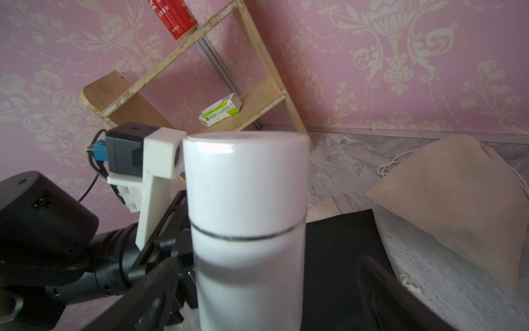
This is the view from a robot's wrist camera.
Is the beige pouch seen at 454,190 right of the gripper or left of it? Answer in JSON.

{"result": "right"}

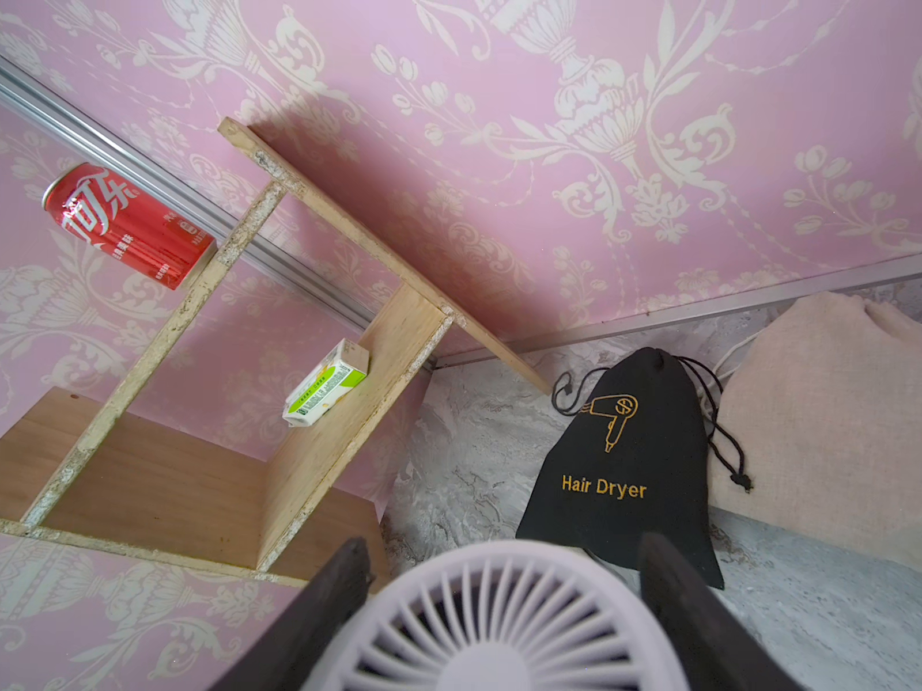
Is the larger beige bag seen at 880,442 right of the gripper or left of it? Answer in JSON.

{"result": "right"}

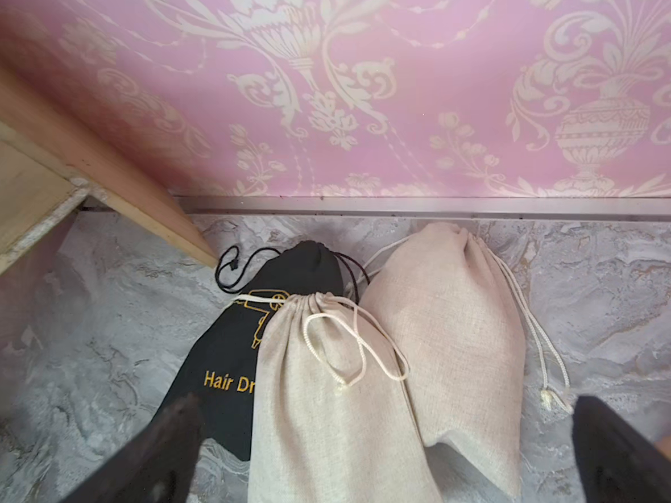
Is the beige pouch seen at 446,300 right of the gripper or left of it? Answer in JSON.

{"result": "right"}

